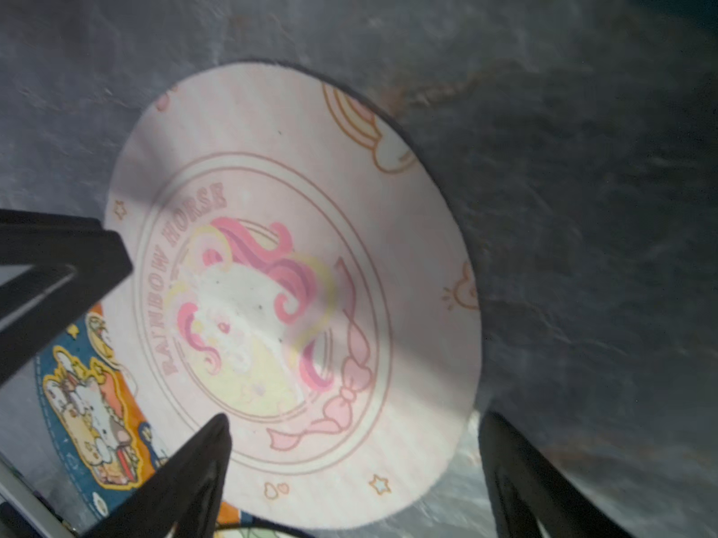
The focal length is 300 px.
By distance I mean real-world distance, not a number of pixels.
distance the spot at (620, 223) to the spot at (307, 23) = 3.8 inches
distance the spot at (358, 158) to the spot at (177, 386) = 5.2 inches
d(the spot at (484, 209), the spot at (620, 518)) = 3.6 inches
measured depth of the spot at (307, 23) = 3.4 inches
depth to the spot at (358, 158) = 3.5 inches
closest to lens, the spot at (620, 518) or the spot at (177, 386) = The spot at (620, 518)
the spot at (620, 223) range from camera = 2.9 inches
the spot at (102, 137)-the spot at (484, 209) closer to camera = The spot at (484, 209)
